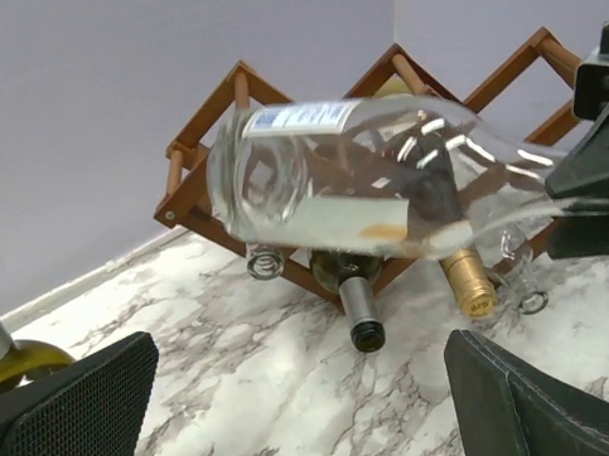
From the camera's view, is the gold-foiled bottle at 472,286 to the left of my hand?
a) Yes
b) No
b) No
Is the dark bottle at 346,271 to the right of the gold-foiled bottle at 472,286 or to the left of it, in the image?
a) right
b) left
b) left
After the gripper moves 10 in in its pointing direction, are the fingertips short of the point level with the gold-foiled bottle at 472,286?
a) No
b) Yes
a) No
